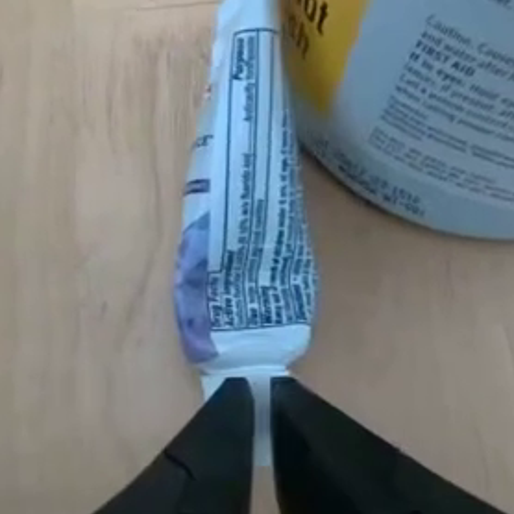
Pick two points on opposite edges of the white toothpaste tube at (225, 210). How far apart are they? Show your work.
Real size ≈ 2.3 cm
Endpoints: (183, 207), (304, 218)
Size in the image = sqrt((304 - 183)^2 + (218 - 207)^2) = 121 px
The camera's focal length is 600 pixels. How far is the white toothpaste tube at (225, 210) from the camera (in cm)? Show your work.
Depth = focal length * real size / size in the image = 600 * 2.3 / 121 = 11.4 cm
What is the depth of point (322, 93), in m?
0.119
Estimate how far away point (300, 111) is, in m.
0.132
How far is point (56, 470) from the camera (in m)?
0.124
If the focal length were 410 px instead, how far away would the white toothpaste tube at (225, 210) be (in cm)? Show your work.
Depth = focal length * real size / size in the image = 410 * 2.3 / 121 = 7.8 cm
